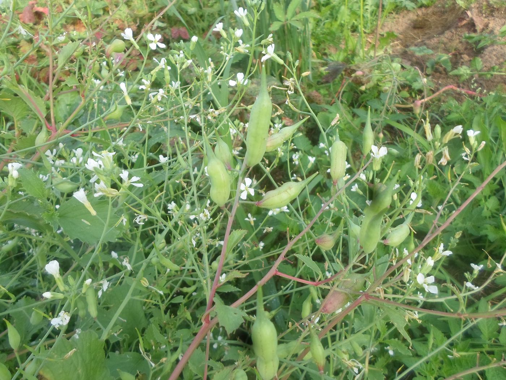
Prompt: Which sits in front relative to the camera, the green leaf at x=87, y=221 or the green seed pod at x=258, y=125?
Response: The green seed pod.

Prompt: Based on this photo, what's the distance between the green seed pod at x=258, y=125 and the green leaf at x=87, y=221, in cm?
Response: 18.2 cm.

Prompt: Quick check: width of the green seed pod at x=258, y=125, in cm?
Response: 1.2 cm.

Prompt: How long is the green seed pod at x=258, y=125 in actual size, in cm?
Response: 6.2 cm.

